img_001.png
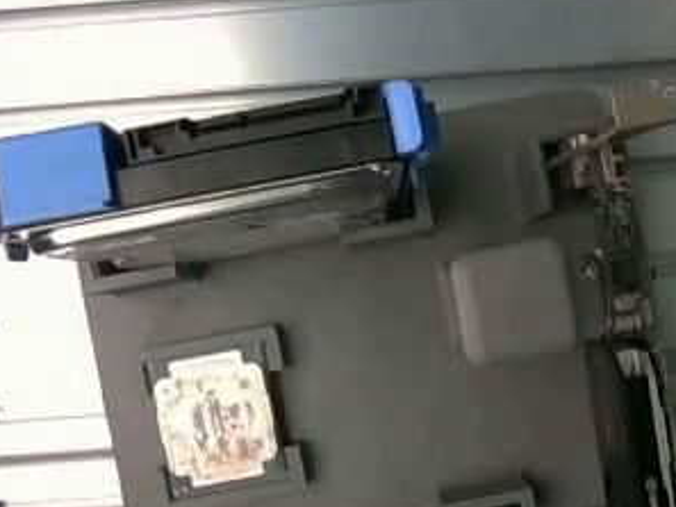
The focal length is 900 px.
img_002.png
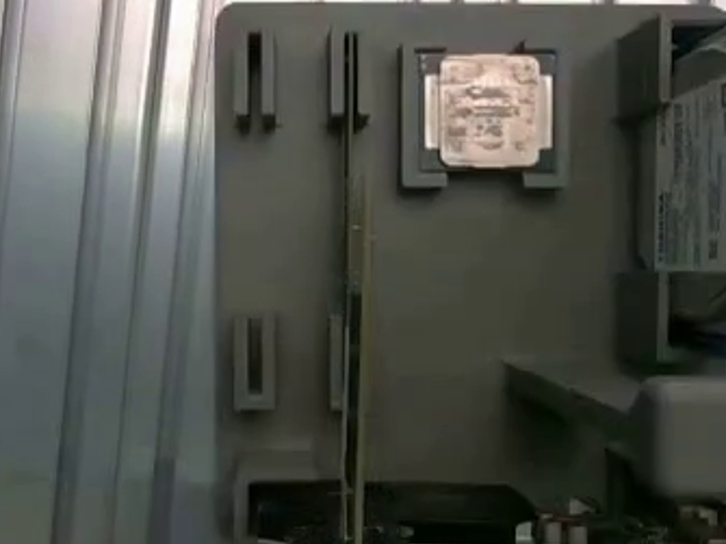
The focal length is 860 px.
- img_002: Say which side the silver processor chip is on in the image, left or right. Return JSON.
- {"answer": "right"}
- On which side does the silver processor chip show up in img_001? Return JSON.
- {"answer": "left"}
